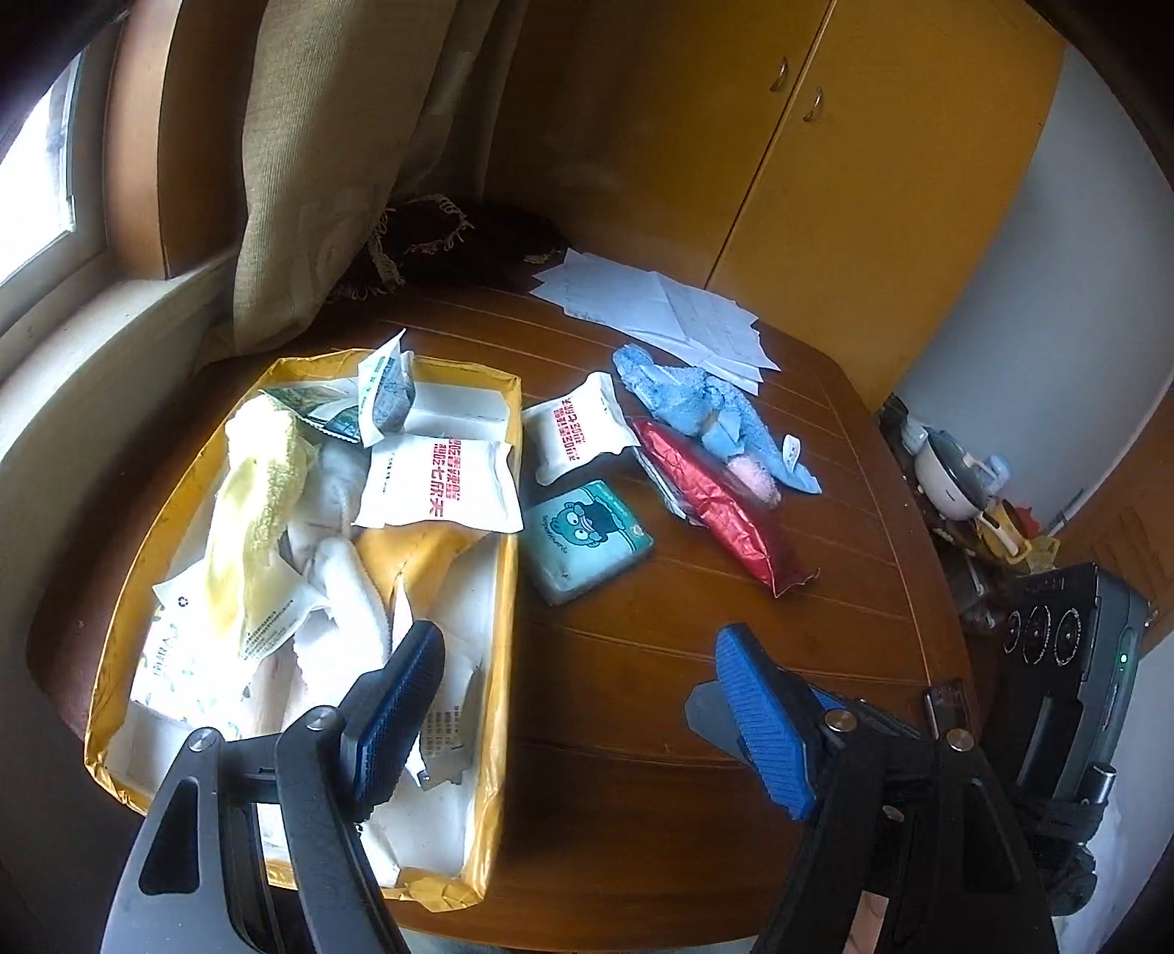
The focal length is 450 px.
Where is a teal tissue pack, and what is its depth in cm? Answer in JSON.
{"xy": [588, 536], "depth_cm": 26.0}
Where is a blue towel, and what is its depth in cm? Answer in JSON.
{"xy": [698, 404], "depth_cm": 32.1}
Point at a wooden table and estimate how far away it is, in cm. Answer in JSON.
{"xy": [660, 636], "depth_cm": 25.2}
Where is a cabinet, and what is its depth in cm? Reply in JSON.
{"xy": [881, 184], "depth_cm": 44.8}
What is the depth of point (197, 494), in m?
0.189
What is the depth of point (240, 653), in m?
0.140
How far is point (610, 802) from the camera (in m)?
0.184
